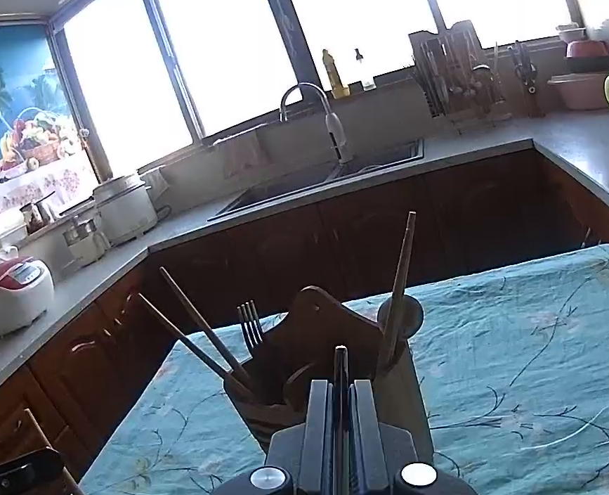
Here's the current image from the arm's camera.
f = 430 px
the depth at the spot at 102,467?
49.4 centimeters.

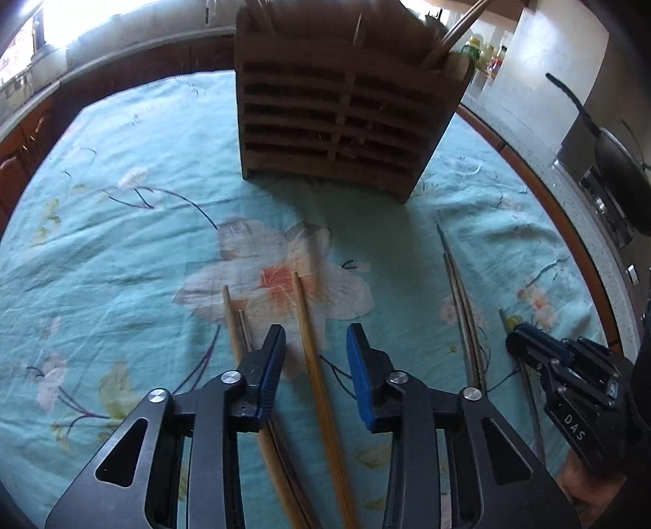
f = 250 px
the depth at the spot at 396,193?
20.2 centimeters.

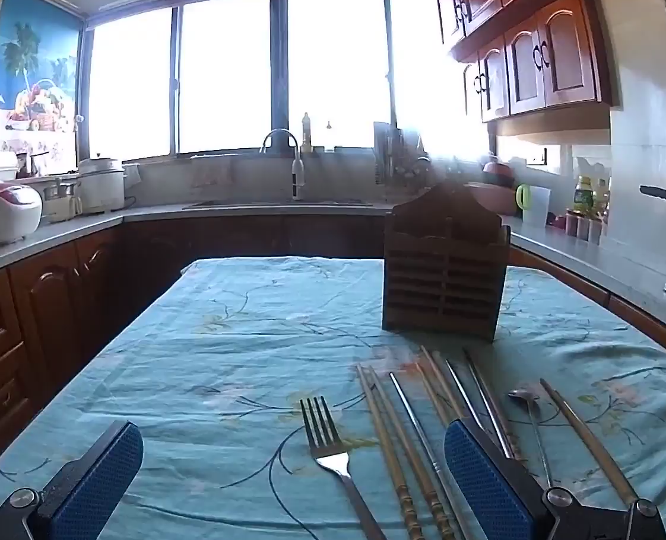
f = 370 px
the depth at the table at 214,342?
37.7 centimeters.

